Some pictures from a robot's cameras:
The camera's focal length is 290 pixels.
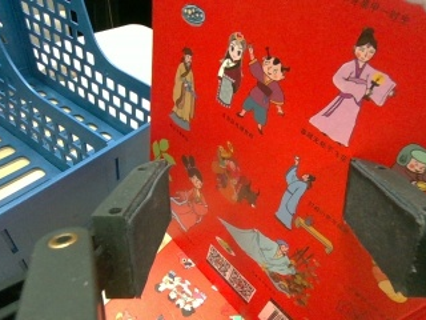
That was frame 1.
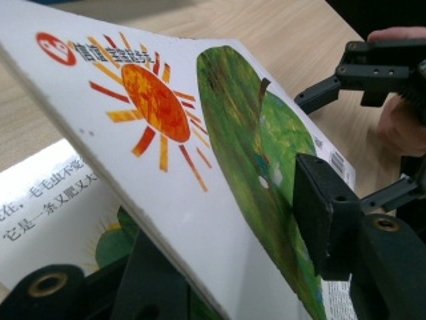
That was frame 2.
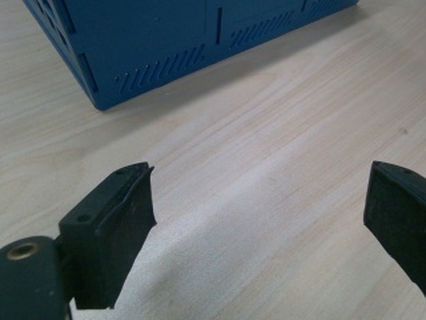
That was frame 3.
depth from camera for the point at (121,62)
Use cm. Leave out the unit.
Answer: 15.8
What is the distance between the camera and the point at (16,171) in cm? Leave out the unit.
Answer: 15.4
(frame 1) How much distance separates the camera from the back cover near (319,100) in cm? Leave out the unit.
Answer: 11.3
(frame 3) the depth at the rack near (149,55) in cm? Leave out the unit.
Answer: 16.6
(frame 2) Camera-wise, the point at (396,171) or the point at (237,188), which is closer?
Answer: point at (237,188)
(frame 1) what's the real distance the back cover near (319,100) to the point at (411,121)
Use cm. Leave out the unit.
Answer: 3.3
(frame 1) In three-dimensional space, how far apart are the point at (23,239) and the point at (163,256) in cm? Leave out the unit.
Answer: 9.4
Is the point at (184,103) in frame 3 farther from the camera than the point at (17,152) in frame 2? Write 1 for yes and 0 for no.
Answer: 1
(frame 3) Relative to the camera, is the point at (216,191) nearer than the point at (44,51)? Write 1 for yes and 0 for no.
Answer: 1
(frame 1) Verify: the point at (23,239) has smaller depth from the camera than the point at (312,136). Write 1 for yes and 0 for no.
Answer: 0
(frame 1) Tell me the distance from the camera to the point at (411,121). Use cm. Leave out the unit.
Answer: 9.3
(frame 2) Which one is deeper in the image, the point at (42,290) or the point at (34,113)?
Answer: point at (34,113)
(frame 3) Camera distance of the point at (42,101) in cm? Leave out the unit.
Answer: 17.7
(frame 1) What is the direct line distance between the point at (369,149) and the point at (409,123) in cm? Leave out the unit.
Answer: 1.5
